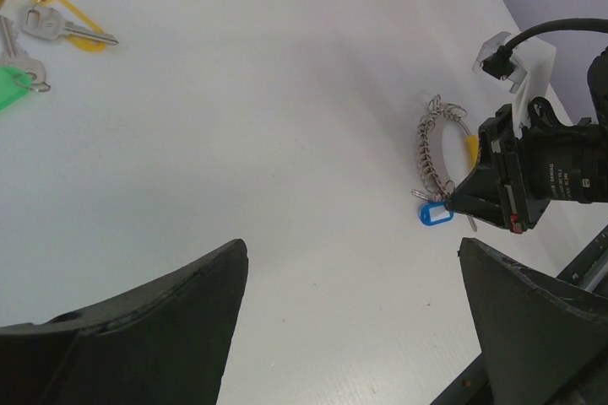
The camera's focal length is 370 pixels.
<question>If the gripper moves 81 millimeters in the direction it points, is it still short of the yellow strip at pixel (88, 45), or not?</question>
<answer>yes</answer>
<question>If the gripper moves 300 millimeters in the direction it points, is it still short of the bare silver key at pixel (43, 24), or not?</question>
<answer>no</answer>
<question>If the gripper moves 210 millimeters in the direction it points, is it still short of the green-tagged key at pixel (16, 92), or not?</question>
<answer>no</answer>
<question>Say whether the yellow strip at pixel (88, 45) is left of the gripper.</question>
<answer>yes</answer>
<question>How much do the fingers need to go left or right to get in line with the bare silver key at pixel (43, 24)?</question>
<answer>213 millimeters to the left</answer>
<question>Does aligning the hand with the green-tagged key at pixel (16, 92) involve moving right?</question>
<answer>no</answer>
